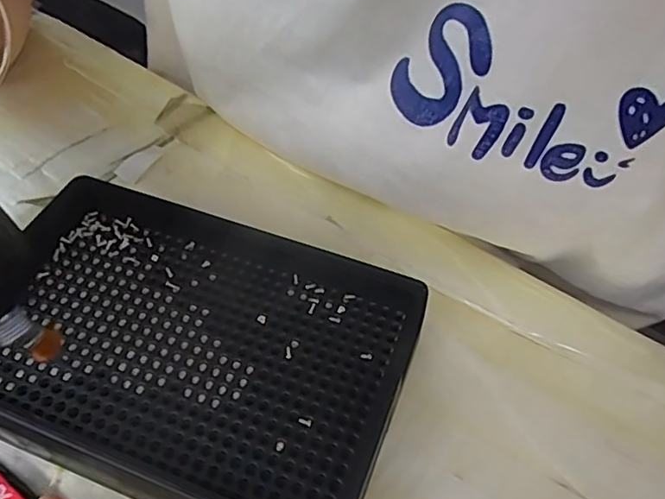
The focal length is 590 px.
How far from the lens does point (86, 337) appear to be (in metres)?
0.188

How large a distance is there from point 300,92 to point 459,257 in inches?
3.54

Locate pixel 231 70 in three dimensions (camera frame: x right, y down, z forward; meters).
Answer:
(-0.041, -0.072, 0.240)

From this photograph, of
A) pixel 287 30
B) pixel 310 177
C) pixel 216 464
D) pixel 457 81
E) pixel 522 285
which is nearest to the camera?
pixel 216 464

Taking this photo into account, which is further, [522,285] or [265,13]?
[522,285]

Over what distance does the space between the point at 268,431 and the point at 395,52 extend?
13.0 centimetres

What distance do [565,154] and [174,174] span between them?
0.534 ft

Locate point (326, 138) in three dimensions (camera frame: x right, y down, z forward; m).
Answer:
(-0.003, -0.043, 0.232)

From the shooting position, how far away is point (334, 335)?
0.193 meters

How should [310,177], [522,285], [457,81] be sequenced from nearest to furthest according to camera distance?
[457,81] → [522,285] → [310,177]

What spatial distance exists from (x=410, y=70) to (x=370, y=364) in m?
0.098

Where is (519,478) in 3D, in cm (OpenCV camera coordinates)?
(5.8, 7.1, 18.3)

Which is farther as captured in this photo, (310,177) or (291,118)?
(310,177)

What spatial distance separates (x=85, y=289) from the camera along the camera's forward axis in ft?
0.658

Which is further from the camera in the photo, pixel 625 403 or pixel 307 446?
pixel 625 403

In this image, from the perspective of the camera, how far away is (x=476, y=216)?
0.690 ft

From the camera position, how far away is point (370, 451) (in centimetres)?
15.7

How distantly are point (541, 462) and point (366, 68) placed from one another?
0.143 metres

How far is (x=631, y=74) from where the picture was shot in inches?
6.04

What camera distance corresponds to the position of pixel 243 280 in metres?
0.206

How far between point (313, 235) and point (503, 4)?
111 mm

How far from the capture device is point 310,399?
0.178 meters

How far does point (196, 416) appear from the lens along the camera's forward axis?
173mm
